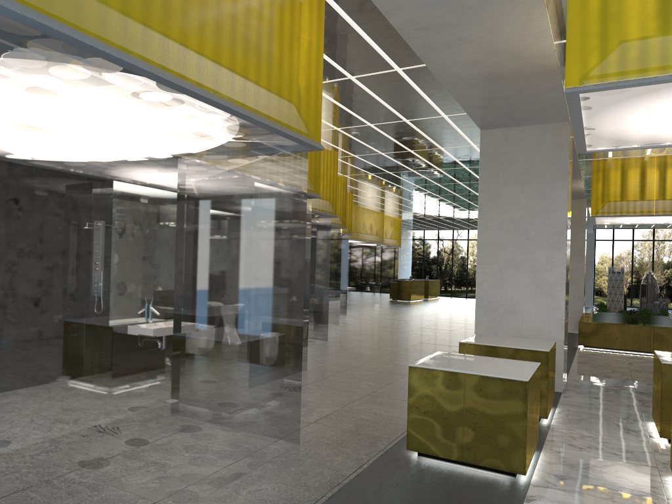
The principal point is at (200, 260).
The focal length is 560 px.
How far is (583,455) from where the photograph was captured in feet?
23.7

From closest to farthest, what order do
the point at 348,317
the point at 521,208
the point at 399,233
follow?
the point at 521,208 < the point at 348,317 < the point at 399,233

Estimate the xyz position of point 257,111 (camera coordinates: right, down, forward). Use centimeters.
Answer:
(62, -160, 600)

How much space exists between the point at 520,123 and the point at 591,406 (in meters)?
5.56

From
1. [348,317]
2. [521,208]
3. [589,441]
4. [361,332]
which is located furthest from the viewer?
[348,317]

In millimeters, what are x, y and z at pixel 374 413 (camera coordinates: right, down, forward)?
(2800, 2457, 9019)

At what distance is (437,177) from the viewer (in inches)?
849

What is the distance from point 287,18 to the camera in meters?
6.52

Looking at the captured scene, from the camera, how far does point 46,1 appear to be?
12.2 ft

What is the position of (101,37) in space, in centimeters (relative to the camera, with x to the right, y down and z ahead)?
(-72, -165, 413)

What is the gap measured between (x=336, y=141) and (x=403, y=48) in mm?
6929

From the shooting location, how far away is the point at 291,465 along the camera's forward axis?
6518 millimetres

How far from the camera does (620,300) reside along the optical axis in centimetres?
1889

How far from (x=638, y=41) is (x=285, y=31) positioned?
3.39m

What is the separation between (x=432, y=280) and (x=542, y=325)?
118 ft

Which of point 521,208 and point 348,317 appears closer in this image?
point 521,208

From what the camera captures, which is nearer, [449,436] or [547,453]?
[449,436]

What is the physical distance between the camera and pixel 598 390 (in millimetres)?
11398

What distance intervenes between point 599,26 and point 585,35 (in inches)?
5.1

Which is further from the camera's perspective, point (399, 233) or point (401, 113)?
point (399, 233)

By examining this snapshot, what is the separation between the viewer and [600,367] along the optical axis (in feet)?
46.5

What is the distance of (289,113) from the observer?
659 cm

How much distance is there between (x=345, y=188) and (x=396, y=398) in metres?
13.4
